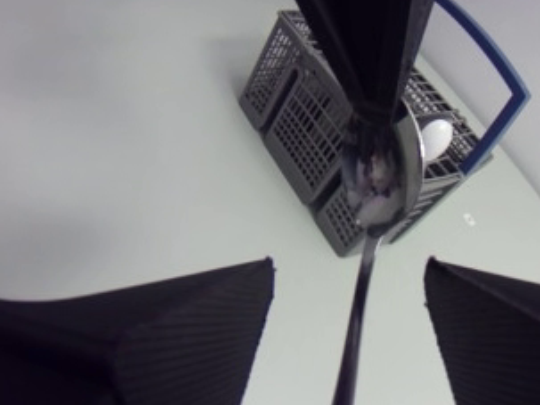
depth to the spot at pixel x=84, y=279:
27 cm.
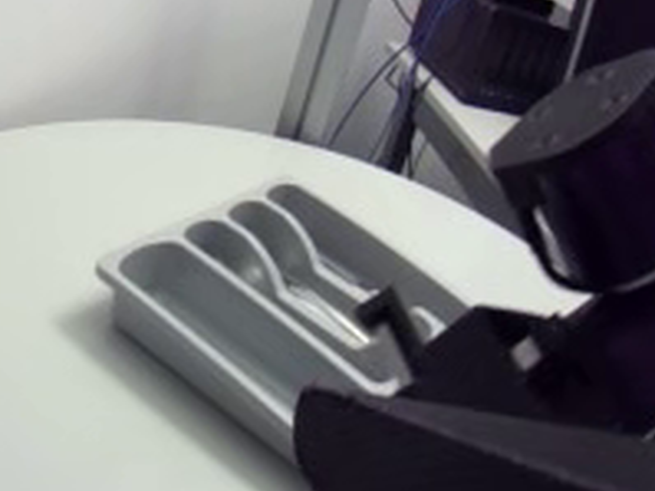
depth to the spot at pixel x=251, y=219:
73 cm.
